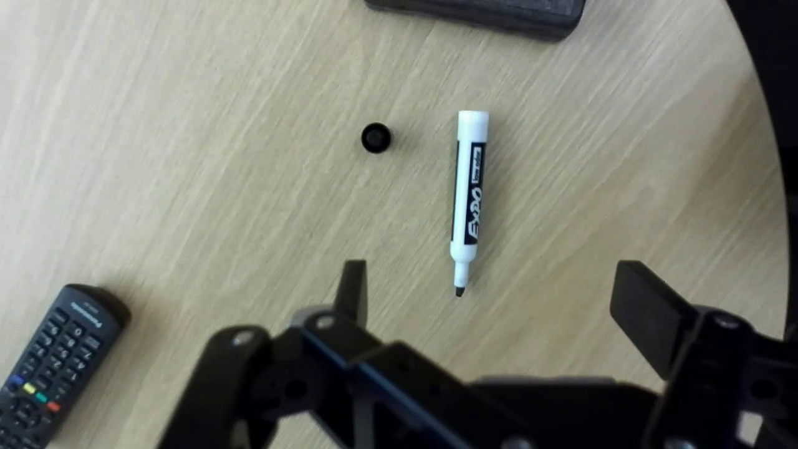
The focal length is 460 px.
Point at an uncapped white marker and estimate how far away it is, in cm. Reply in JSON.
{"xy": [469, 188], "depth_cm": 28.8}
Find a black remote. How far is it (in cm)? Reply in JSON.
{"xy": [59, 362], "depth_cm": 34.1}
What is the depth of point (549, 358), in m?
0.320
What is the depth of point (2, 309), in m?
0.372
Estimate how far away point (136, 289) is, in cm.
35.5
